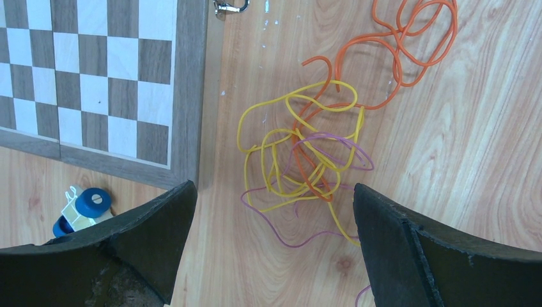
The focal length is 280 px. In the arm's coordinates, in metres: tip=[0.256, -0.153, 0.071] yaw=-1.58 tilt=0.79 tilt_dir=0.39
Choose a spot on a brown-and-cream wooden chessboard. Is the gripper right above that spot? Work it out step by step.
Brown-and-cream wooden chessboard: pixel (96, 77)
Where the gripper would land: (303, 166)
Error right in the picture ≈ -0.167 m
Error up in the picture ≈ 0.064 m
Picture right, in the arm's axes = (cos(yaw), sin(yaw)) = (cos(-1.58), sin(-1.58)) = (-0.009, -1.000)
Picture up, in the arm's axes = (-sin(yaw), cos(yaw)) = (1.000, -0.009)
Move = error right · picture right + error up · picture up = -0.167 · (-0.009, -1.000) + 0.064 · (1.000, -0.009) = (0.066, 0.166) m
Target = tip + move = (0.256, -0.153) + (0.066, 0.166) = (0.322, 0.013) m
Distance to move = √(0.066² + 0.166²) = 0.179 m
Lined up (within 0.02 m)? 0.179 ≥ 0.02, so no
